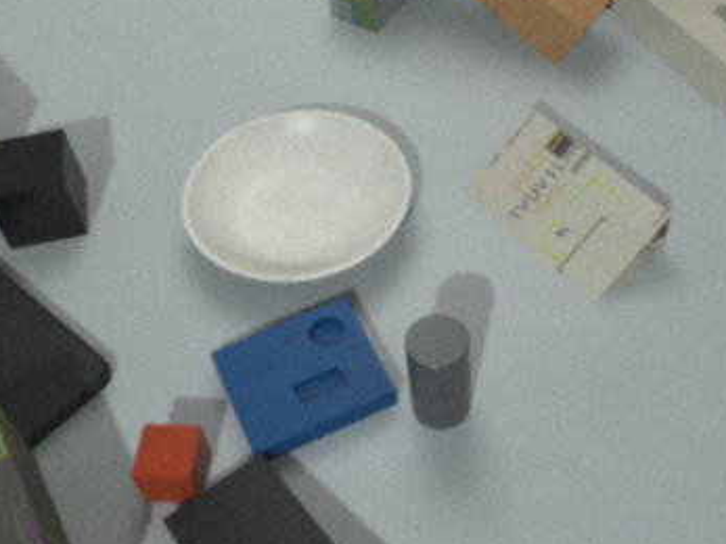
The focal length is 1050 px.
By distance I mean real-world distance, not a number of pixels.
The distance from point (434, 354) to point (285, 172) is 179 millimetres.
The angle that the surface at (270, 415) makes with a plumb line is 90 degrees.
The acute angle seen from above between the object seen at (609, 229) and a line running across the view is 53 degrees.
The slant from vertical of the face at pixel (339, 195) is 90 degrees.
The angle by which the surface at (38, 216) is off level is 90 degrees.
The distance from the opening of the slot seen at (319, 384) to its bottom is 4 millimetres.
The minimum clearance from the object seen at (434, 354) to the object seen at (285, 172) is 64 millimetres.
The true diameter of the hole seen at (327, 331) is 17 millimetres.
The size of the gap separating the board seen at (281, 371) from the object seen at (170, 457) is 16 millimetres.
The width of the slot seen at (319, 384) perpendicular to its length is 11 millimetres.
